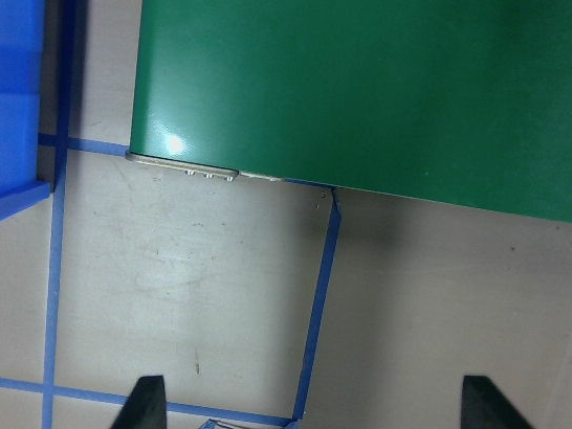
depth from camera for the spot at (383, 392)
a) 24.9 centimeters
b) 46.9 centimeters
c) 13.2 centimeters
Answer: b
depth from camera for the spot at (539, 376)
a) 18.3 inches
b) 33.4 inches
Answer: a
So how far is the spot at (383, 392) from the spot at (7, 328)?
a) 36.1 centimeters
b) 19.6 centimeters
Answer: a
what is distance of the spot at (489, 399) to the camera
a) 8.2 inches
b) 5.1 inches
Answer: b
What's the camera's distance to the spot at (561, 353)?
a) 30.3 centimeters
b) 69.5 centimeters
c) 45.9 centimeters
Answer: c
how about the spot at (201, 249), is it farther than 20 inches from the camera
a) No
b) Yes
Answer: a
